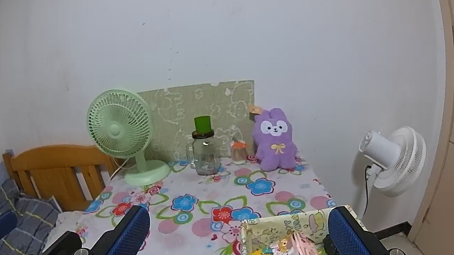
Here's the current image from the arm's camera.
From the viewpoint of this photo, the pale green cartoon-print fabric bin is 343 mm away.
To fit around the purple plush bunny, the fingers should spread 123 mm.
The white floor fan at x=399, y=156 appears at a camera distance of 652 mm.
